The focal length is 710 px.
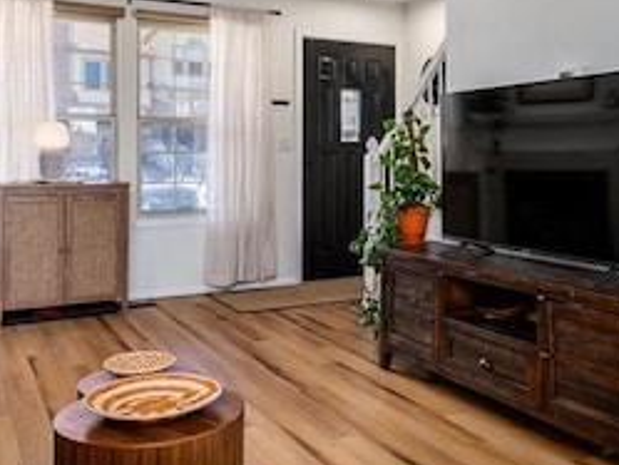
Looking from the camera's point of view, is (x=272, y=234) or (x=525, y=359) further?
(x=272, y=234)

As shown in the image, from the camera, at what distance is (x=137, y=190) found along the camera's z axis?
5497mm

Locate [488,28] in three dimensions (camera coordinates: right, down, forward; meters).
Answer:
(0.92, -1.05, 3.44)

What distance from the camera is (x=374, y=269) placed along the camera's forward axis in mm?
4229

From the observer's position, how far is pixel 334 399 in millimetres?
3253

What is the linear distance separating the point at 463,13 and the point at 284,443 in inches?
90.8

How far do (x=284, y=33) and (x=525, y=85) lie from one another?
10.8ft

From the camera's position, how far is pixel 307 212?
6.01m

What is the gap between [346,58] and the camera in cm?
606

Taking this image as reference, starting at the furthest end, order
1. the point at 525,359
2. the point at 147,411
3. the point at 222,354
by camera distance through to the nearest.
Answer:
the point at 222,354, the point at 525,359, the point at 147,411

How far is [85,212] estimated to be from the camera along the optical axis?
193 inches

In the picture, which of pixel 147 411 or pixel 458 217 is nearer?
pixel 147 411

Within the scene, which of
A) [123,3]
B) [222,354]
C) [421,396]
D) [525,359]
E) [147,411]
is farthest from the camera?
[123,3]

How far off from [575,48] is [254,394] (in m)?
2.11

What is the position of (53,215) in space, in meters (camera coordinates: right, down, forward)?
(-1.62, -0.14, 4.84)

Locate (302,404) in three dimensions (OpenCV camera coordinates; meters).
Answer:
(-0.01, 0.73, 3.21)

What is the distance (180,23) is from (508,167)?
11.0 ft

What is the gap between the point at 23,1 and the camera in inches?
192

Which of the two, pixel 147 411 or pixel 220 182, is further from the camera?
pixel 220 182

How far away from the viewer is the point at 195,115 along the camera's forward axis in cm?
562

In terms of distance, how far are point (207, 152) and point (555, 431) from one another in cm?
362

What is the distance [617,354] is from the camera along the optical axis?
7.52 feet

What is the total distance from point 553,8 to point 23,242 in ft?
11.6
